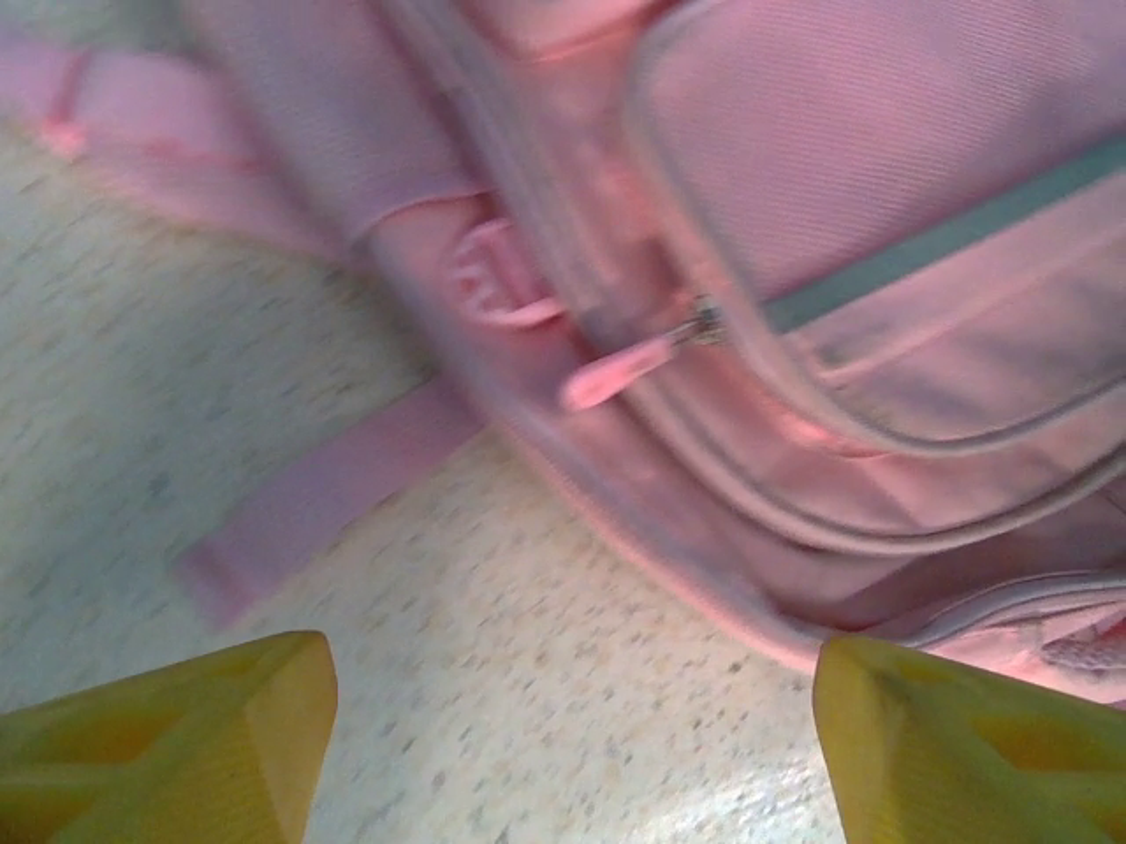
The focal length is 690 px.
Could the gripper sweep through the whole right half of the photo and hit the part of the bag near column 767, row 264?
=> Yes.
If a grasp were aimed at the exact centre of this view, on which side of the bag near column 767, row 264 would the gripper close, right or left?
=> Left.
